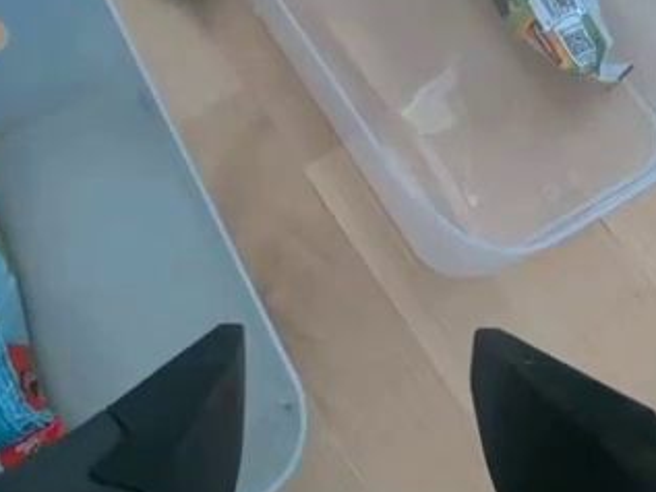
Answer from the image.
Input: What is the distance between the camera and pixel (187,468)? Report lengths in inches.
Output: It's roughly 2.7 inches from the lens.
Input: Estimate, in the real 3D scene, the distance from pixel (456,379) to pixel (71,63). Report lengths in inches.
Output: ~8.0 inches
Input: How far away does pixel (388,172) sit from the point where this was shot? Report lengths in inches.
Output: About 10.6 inches from the camera.
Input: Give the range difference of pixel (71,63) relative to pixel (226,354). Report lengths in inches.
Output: About 7.3 inches further away.
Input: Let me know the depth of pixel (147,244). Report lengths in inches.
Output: It's 11.0 inches away.
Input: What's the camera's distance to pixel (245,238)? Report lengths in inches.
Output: Depth: 11.2 inches.
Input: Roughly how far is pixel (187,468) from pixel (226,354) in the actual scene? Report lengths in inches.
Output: Somewhere around 1.0 inches.
